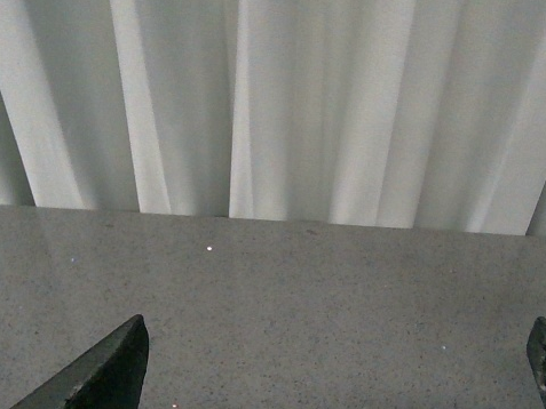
### Can you tell how far the point at (516, 200) is from the camera? Tell me briefly.
From the viewpoint of this photo, the point at (516, 200) is 61.2 cm away.

### Estimate depth: the point at (72, 144). Tell me briefly.
From where the picture was taken, the point at (72, 144) is about 63.7 cm away.

### Give me the range from the camera to the point at (348, 49). Tell me briefly.
The estimated depth of the point at (348, 49) from the camera is 56.4 cm.

### Estimate how far from the lens the point at (71, 199) is. Tell me briefly.
In this image, the depth of the point at (71, 199) is roughly 68.2 cm.

### How far is the point at (393, 363) away from the point at (348, 49)? Tell me briefly.
distance from the point at (393, 363) to the point at (348, 49) is roughly 36.9 cm

### Between the point at (318, 317) and the point at (504, 219), how much farther out is the latter? Tell me briefly.
Depth-wise, the point at (504, 219) exceeds the point at (318, 317) by 14.2 cm.

### Could you estimate how far the point at (393, 363) is from the camera? Tell me briefly.
In camera coordinates, the point at (393, 363) has a depth of 43.2 cm.

